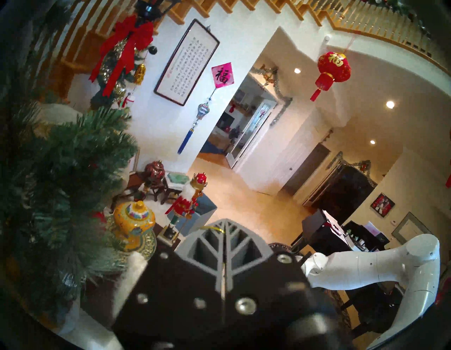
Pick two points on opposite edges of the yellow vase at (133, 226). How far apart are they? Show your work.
True span ~ 12.6 cm
Edge pixels: (117, 227), (154, 225)
Span in pixels = sqrt((154 - 117)**2 + (227 - 225)**2) = 37 px
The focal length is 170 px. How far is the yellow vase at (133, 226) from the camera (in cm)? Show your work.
Distance from the camera = focal length * true span / span in pixels = 170 * 12.6 / 37 = 57.9 cm
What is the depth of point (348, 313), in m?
2.063
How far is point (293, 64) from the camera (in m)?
2.483
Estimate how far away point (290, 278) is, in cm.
6.5
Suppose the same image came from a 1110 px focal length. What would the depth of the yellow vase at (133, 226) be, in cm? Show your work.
Distance from the camera = focal length * true span / span in pixels = 1110 * 12.6 / 37 = 378.0 cm
